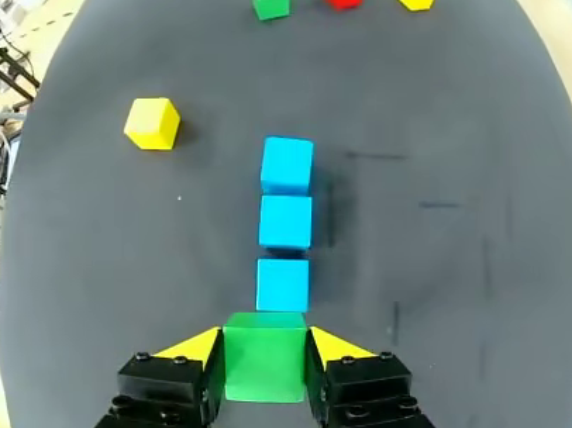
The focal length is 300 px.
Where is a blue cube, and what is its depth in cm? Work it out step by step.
Pixel: (286, 156)
Opposite edges: (283, 195), (289, 138)
Apparent size = sqrt((289 - 283)^2 + (195 - 138)^2) = 57 px
Real size: about 3.7 cm
Distance from the camera = focal length * real size / apparent size = 300 * 3.7 / 57 = 19.5 cm
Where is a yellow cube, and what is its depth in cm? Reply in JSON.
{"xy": [151, 124], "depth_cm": 19.3}
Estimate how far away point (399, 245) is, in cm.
19.8
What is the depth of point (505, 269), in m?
0.188
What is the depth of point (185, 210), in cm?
21.2
